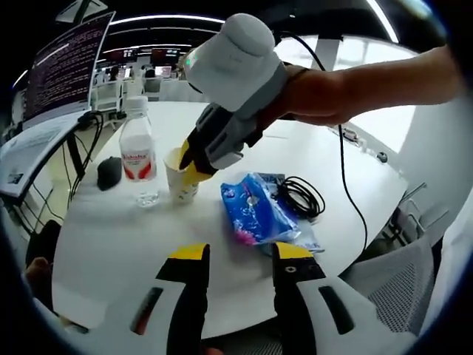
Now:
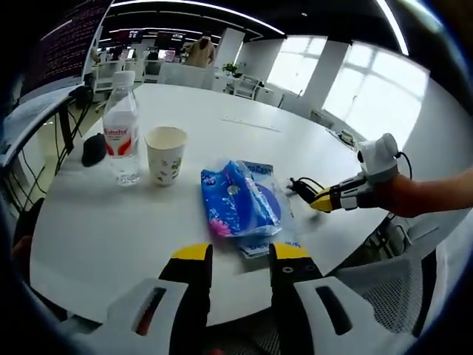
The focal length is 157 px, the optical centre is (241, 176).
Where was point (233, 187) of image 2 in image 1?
[253, 198]
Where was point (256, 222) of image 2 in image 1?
[278, 228]
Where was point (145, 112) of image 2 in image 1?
[153, 131]
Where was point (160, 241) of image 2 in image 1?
hidden
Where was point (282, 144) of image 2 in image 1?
[290, 151]
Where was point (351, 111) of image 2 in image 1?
hidden
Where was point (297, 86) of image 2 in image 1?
hidden
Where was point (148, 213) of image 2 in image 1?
[173, 231]
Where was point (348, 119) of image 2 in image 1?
hidden
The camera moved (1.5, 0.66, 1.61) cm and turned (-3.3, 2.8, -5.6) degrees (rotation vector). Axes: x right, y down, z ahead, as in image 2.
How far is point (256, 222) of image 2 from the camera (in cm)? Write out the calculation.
Match in image 1: (278, 228)
Lens distortion: small
With the camera's turn undone = (278, 228) rotated by (3.3, -2.8, 5.6) degrees = (265, 221)
Shift in x = 265 - 256 = 9 px, too small to triangulate
Depth by eye ≈ 19.9 cm
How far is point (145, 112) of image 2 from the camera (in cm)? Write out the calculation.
Match in image 1: (153, 131)
Lens distortion: too large to triangulate
Depth by eye ≈ 43.7 cm
